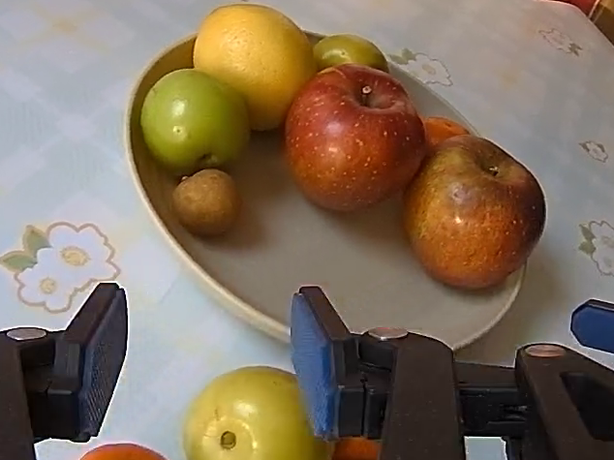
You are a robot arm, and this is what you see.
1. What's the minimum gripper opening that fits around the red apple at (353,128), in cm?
It measures about 5.9 cm.
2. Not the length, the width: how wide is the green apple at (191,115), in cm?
roughly 4.5 cm
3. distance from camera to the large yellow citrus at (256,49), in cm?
32.1 cm or so.
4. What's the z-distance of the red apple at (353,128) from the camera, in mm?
About 287 mm from the camera.
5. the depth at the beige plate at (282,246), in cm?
It's about 30.4 cm away.
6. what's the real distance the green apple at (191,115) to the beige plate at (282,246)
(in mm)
Around 68 mm, point to point.
